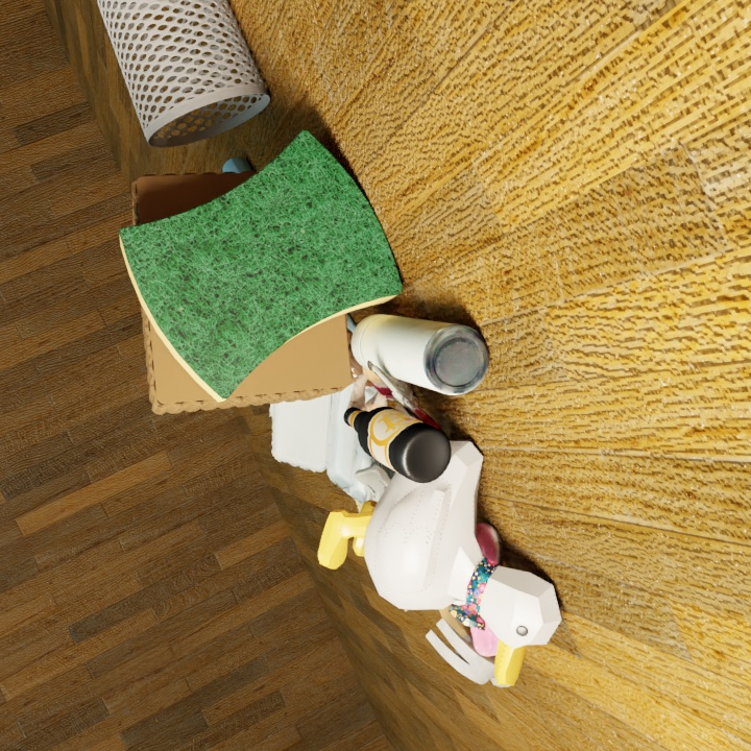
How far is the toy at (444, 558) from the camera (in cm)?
103.7
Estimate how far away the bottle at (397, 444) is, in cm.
103.9
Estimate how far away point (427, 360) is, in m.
0.935
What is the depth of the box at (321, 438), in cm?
136.9
